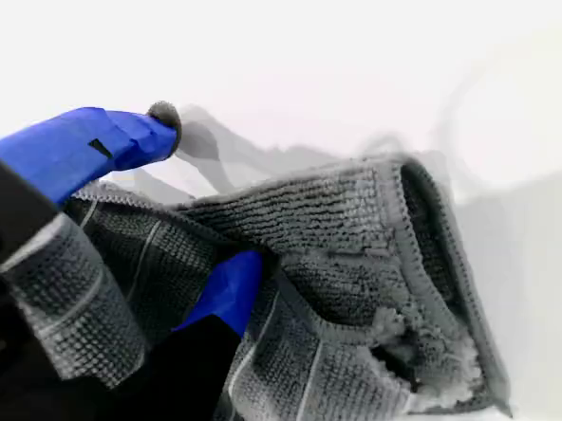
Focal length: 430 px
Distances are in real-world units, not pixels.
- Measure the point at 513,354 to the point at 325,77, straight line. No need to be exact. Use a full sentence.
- The distance separating the point at 513,354 and the point at 325,77 is roughly 4 inches.
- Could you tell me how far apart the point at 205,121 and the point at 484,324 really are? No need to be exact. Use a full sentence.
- The actual distance between the point at 205,121 and the point at 484,324 is close to 4 inches.
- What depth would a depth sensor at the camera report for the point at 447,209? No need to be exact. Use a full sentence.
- From the lens, the point at 447,209 is about 4 inches away.
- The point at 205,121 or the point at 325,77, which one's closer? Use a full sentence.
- Measured from the camera, the closer of the point at 325,77 and the point at 205,121 is the point at 325,77.
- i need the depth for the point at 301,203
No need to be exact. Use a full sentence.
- The distance between the lens and the point at 301,203 is 5 inches.
